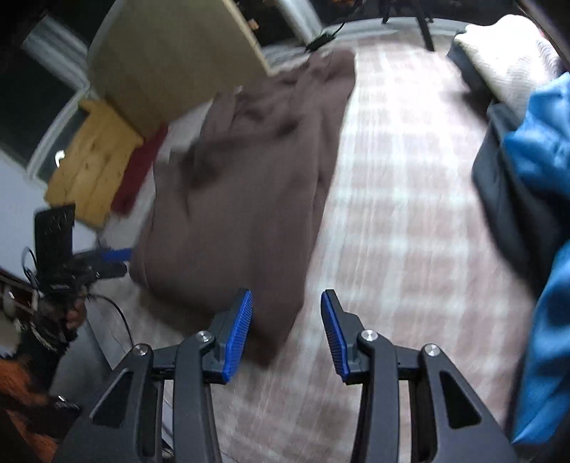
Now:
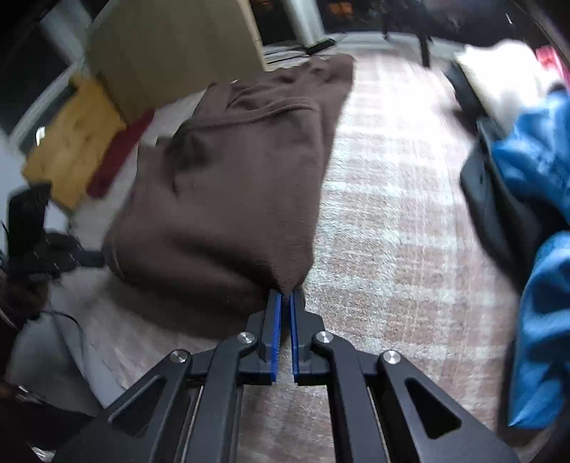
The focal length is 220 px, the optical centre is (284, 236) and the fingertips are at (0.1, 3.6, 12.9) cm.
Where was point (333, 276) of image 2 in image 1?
[341, 285]
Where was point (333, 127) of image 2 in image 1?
[337, 129]
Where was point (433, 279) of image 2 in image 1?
[443, 286]
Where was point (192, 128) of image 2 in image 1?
[201, 145]
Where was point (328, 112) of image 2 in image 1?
[330, 114]
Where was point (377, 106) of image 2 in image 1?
[380, 100]
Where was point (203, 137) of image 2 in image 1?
[212, 154]
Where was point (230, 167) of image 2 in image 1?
[237, 184]
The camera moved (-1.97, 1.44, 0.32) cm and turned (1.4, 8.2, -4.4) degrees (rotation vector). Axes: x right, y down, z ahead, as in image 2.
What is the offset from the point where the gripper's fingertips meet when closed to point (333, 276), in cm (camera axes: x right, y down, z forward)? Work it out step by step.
In image 1: (341, 285)
Lens distortion: small
Without the rotation = (341, 285) rotated by (-1.4, -8.2, 4.4) degrees = (305, 292)
Shift in x = 305 - 333 = -28 px
Pixels from centre = 305 - 284 = 21 px
Depth = (focal length * move right - pixels from centre * move ahead) / shift = (220 * (-1.97) - 21 * 0.32) / (-28) = (-433.4 - 6.72) / (-28) = -440.12 / (-28) = 15.7 cm
Right of the camera = (x - centre x) * depth / focal length = (333 - 284) * 15.7 / 220 = 3.5 cm
Down from the camera = (y - centre y) * depth / focal length = (276 - 236) * 15.7 / 220 = 2.9 cm
Offset = (right, down, depth) - fingertips = (3.5, 2.9, 15.7) - (0.1, 3.6, 12.9) = (3.4, -0.7, 2.8) cm
Between the fingers? no
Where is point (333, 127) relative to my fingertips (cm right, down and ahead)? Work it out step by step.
In image 1: (337, 129)
Lens distortion: noticeable, but triangulation still works here
Without the rotation = (337, 129) rotated by (-1.4, -8.2, 4.4) degrees = (312, 141)
Shift in x = 312 - 333 = -21 px
Pixels from centre = 312 - 284 = 28 px
Depth = (focal length * move right - pixels from centre * move ahead) / shift = (220 * (-1.97) - 28 * 0.32) / (-21) = (-433.4 - 8.96) / (-21) = -442.36 / (-21) = 21.1 cm
Right of the camera ~ 5.3 cm
Down from the camera ~ -11.8 cm
Offset = (right, down, depth) - fingertips = (5.3, -11.8, 21.1) - (0.1, 3.6, 12.9) = (5.2, -15.4, 8.2) cm
Between the fingers? no
